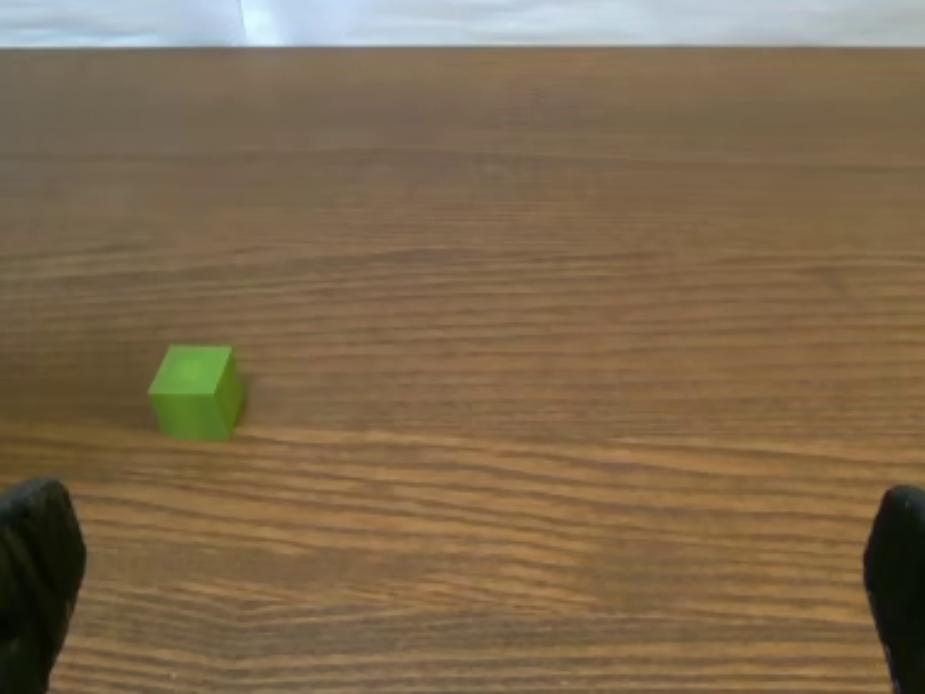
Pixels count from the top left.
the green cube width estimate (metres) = 0.036
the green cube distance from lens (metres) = 0.314
